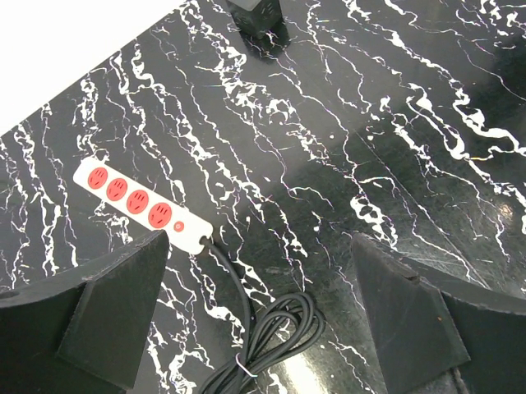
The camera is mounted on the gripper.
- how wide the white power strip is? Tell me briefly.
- Probably around 0.046 meters.
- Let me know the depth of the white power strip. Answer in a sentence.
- It's roughly 0.439 meters from the lens.
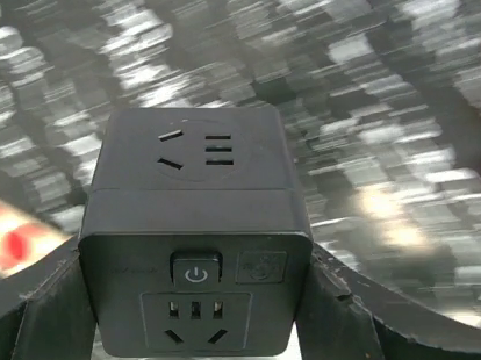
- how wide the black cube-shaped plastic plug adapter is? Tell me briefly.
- Probably around 0.056 meters.
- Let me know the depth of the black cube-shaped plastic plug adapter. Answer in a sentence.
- It's roughly 0.111 meters from the lens.
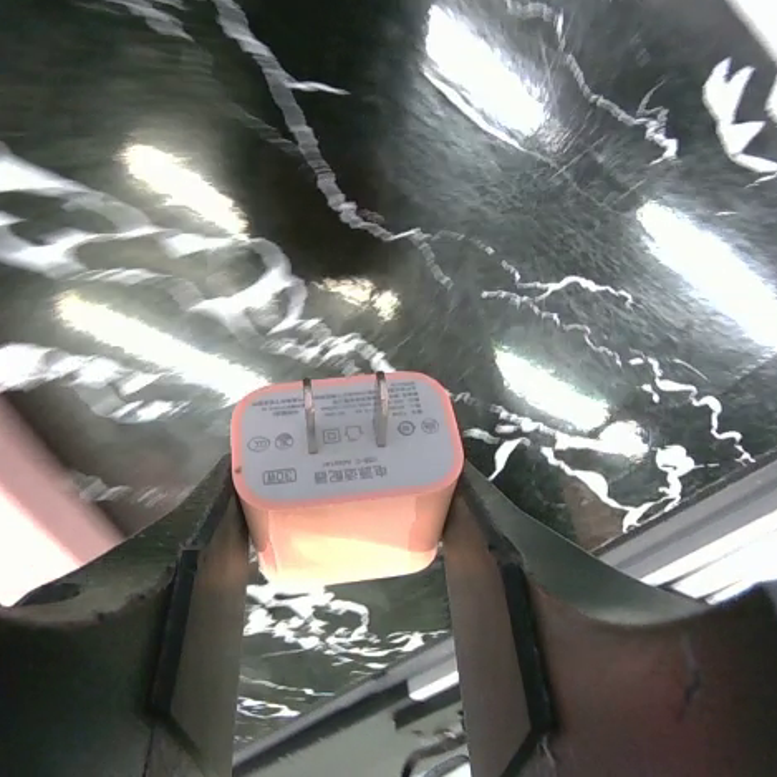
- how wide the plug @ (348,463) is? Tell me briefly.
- Probably around 0.040 meters.
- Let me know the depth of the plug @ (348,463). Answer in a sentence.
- It's roughly 0.117 meters from the lens.
